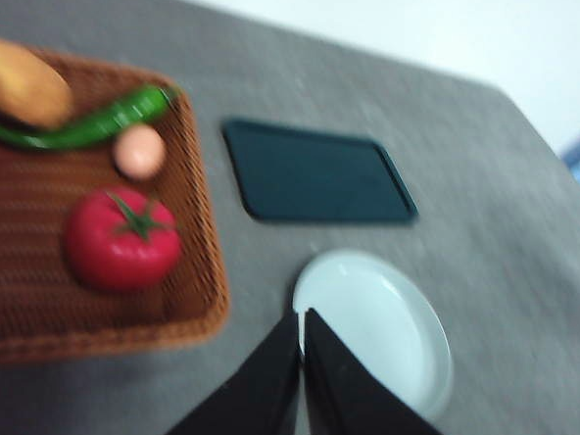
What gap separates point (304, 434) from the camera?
1.222 ft

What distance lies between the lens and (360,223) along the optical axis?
0.564 metres

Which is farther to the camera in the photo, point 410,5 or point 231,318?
point 410,5

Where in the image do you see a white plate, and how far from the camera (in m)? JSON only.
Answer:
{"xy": [383, 326], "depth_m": 0.478}

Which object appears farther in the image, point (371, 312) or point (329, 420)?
point (371, 312)

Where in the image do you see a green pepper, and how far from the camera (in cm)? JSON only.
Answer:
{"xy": [94, 125], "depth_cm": 41.6}

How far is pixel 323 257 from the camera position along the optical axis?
1.587ft

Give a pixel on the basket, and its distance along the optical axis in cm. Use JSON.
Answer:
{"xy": [202, 225], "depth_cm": 37.4}

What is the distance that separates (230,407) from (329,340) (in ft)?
0.101

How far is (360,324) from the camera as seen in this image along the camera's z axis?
1.524 ft

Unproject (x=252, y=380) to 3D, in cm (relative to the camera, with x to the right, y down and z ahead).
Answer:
(-0.7, 3.1, 8.5)

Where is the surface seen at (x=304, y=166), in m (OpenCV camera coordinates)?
(0.019, -0.068, 0.583)

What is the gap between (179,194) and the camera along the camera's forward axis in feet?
1.335

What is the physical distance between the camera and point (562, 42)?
106.1 centimetres

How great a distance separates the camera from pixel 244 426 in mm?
72

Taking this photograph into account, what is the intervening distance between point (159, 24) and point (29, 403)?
20.06 inches

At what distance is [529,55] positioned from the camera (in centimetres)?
106.9

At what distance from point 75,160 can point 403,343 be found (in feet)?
1.228

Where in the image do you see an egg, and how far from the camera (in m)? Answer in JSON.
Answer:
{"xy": [139, 151], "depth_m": 0.411}

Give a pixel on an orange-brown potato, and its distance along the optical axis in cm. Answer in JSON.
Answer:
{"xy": [24, 82], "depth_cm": 34.9}

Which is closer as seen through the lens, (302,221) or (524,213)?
(302,221)

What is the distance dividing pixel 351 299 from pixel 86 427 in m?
0.271
